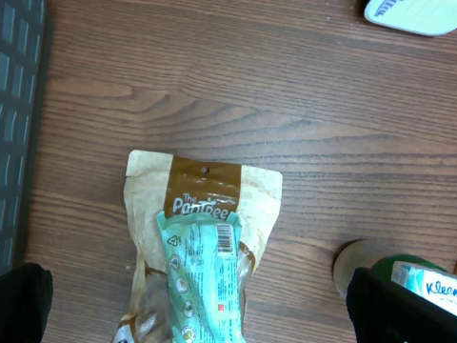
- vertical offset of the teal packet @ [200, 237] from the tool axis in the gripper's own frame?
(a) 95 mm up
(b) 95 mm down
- b
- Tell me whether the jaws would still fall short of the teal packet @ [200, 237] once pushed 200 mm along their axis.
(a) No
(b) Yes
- a
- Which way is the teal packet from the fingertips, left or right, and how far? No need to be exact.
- 4 mm to the right.
